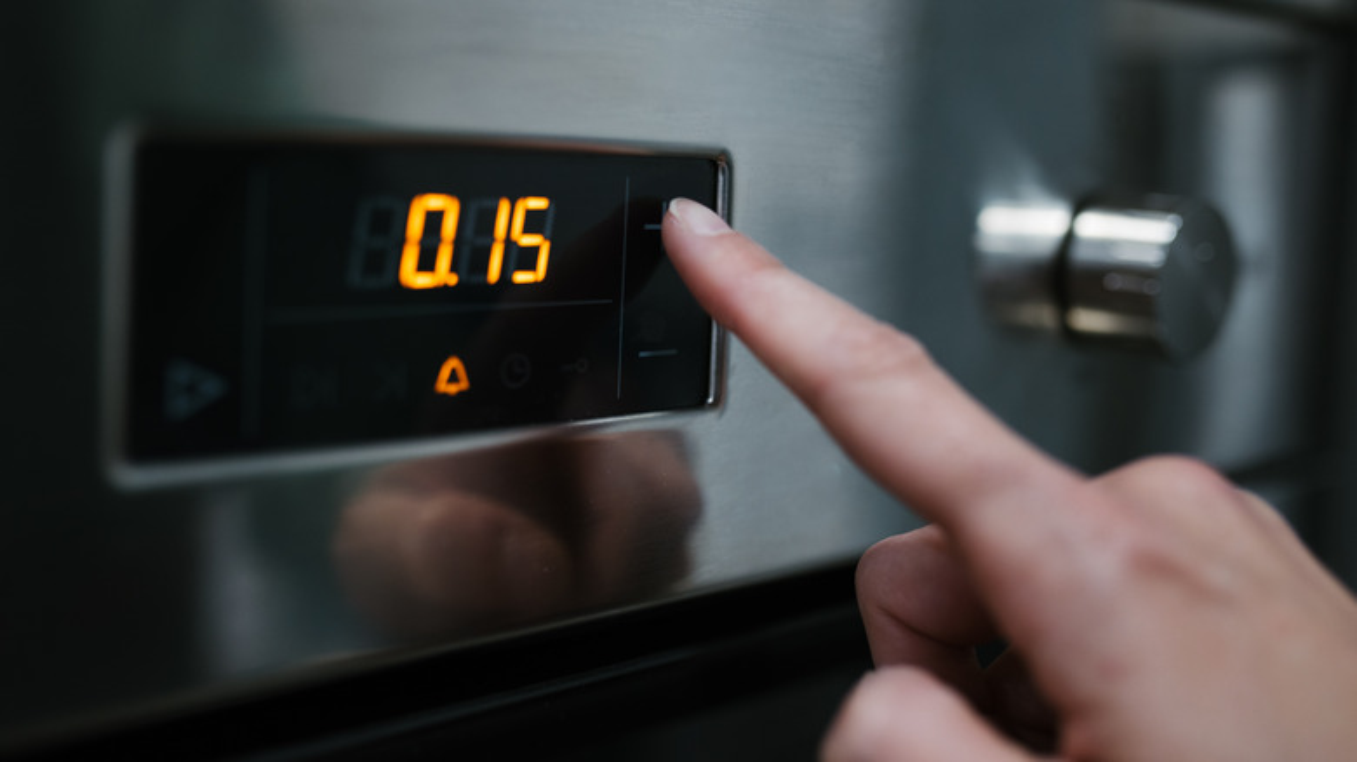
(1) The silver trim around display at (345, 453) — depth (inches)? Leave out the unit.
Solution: 11.3
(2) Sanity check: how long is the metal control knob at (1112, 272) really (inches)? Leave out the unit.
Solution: 2.2
